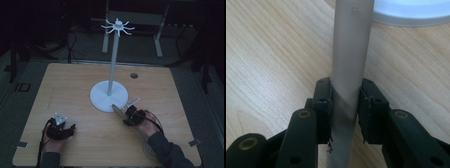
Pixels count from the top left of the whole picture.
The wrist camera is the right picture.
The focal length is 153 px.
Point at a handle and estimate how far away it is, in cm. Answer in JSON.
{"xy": [351, 52], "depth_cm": 7.3}
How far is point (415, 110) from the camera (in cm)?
12.0
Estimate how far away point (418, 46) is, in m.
0.128
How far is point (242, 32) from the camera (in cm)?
13.4
